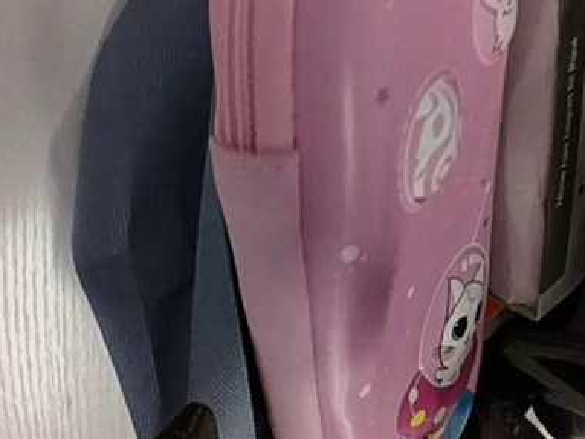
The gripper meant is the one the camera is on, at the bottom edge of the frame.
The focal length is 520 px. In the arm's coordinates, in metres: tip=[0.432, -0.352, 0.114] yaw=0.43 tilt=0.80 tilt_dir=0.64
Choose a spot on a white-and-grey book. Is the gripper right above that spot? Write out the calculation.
White-and-grey book: pixel (576, 97)
Spot straight below the gripper: (297, 381)
Gap right in the picture ≈ 0.114 m
Gap up in the picture ≈ 0.050 m
Picture right, in the arm's axes = (cos(yaw), sin(yaw)) = (cos(0.43), sin(0.43)) = (0.909, 0.417)
Picture up, in the arm's axes = (-sin(yaw), cos(yaw)) = (-0.417, 0.909)
Move = gap right × picture right + gap up × picture up = 0.114 × (0.909, 0.417) + 0.050 × (-0.417, 0.909) = (0.083, 0.093) m
Target = tip + move = (0.432, -0.352) + (0.083, 0.093) = (0.515, -0.259) m
Distance to move = √(0.083² + 0.093²) = 0.125 m
Lined up (within 0.02 m)? 0.125 ≥ 0.02, so no
